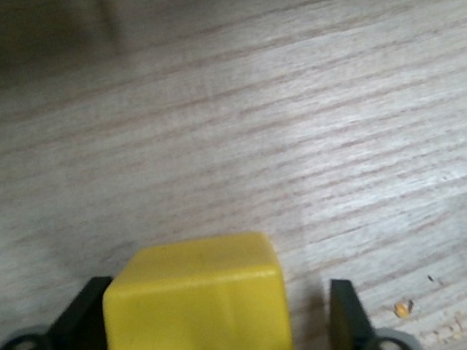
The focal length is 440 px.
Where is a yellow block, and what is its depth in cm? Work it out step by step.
Position in the image: (197, 319)
Edge pixels: (107, 340), (289, 318)
Size in the image = sqrt((289 - 107)**2 + (340 - 318)**2) = 183 px
True size ~ 4.9 cm
Distance from the camera = focal length * true size / size in the image = 440 * 4.9 / 183 = 11.8 cm
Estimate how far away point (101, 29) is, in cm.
16.5
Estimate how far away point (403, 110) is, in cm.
17.2
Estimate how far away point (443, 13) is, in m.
0.173
